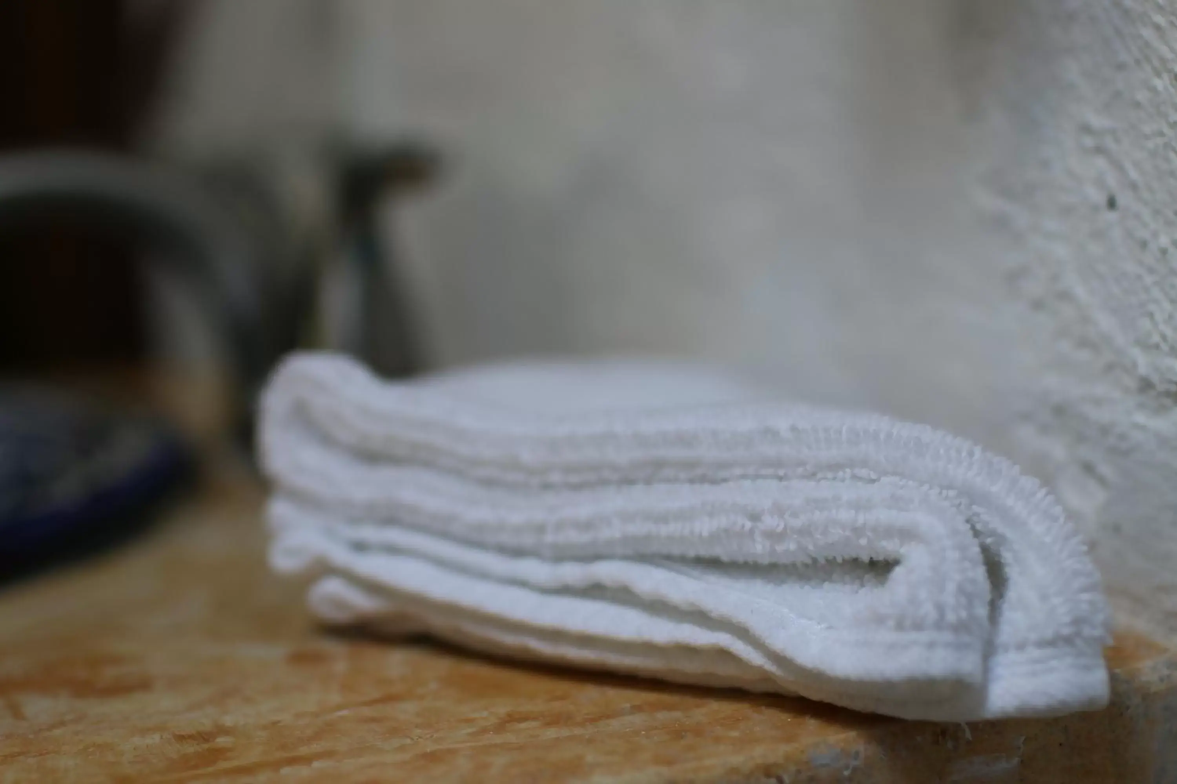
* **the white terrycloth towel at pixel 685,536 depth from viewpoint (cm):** 29.8
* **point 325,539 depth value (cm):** 33.3
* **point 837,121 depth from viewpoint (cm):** 39.0
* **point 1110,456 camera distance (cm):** 32.0
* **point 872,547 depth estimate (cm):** 28.3
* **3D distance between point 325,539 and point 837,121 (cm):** 16.6
